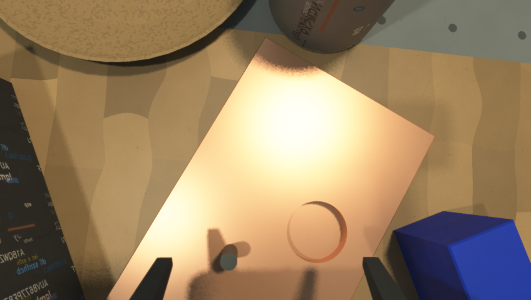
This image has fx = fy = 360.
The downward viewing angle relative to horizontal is 83 deg.
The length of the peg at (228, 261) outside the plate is 1 inch.
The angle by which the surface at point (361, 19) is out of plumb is 0 deg.
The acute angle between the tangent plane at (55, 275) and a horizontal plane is 90 deg.
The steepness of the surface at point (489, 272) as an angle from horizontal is 0 deg.
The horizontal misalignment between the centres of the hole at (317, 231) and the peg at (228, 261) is 2 inches.
